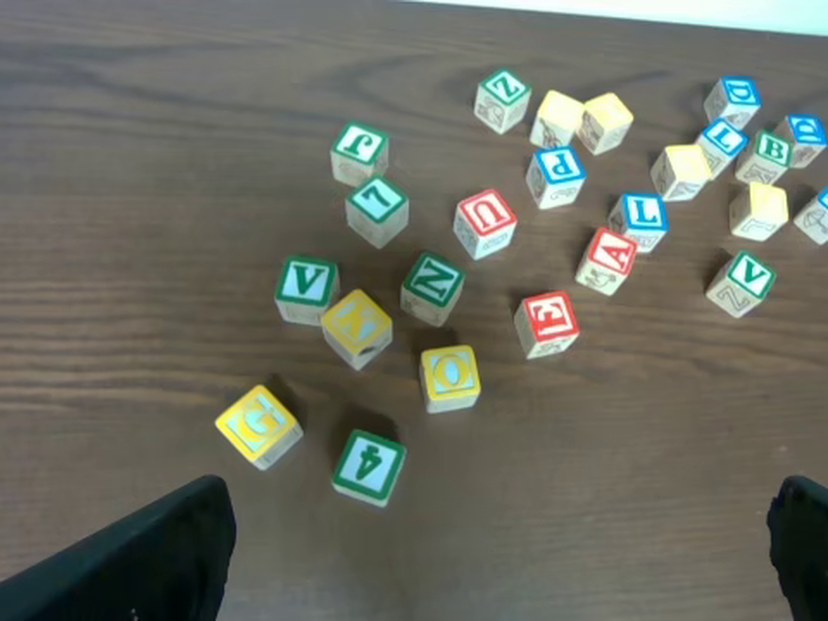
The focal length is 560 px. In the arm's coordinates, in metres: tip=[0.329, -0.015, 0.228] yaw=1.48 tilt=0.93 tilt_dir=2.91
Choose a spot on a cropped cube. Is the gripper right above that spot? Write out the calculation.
Cropped cube: at (483, 214)
Spot straight below the gripper: (414, 563)
Gap right in the image ~ 0.028 m
Gap up in the image ~ 0.208 m
Image right, in the arm's axes = (cos(yaw), sin(yaw)) = (cos(1.48), sin(1.48)) = (0.091, 0.996)
Image up, in the arm's axes = (-sin(yaw), cos(yaw)) = (-0.996, 0.091)
Move = gap right * image right + gap up * image up = 0.028 * (0.091, 0.996) + 0.208 * (-0.996, 0.091) = (-0.205, 0.047) m
Goal = tip + move = (0.329, -0.015) + (-0.205, 0.047) = (0.124, 0.032) m
Length of the move = sqrt((-0.205)**2 + 0.047**2) = 0.210 m
Lined up (within 0.02 m)? 0.210 >= 0.02, so no
